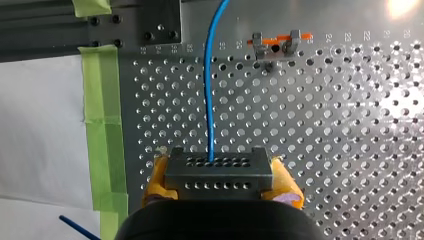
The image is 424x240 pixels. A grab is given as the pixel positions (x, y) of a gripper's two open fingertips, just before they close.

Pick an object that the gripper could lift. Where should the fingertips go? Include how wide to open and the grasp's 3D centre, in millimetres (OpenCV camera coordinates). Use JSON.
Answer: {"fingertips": [[276, 24], [276, 68]], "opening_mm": 31, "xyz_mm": [46, -60, 221]}

